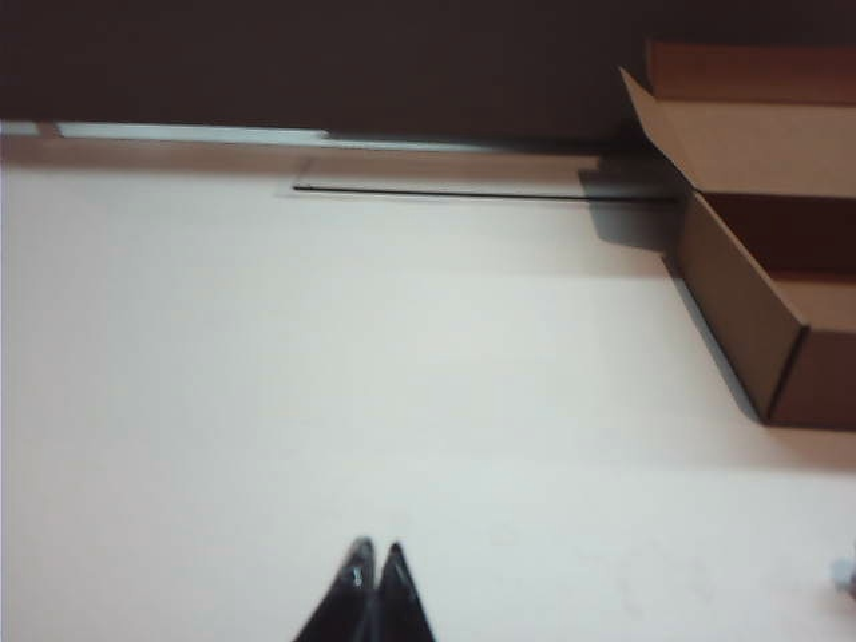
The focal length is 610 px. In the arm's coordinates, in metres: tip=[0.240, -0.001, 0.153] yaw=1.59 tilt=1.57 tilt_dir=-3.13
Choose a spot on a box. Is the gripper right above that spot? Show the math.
Box: at (749, 308)
Going straight down, the gripper lands: below the picture
Gap right in the picture ≈ 0.184 m
Gap up in the picture ≈ 0.243 m
Picture right, in the arm's axes = (cos(yaw), sin(yaw)) = (cos(1.59), sin(1.59)) = (-0.019, 1.000)
Picture up, in the arm's axes = (-sin(yaw), cos(yaw)) = (-1.000, -0.019)
Move = gap right × picture right + gap up × picture up = 0.184 × (-0.019, 1.000) + 0.243 × (-1.000, -0.019) = (-0.246, 0.179) m
Target = tip + move = (0.240, -0.001) + (-0.246, 0.179) = (-0.006, 0.178) m
Length of the move = √((-0.246)² + 0.179²) = 0.304 m
Lined up (within 0.02 m)? 0.304 ≥ 0.02, so no
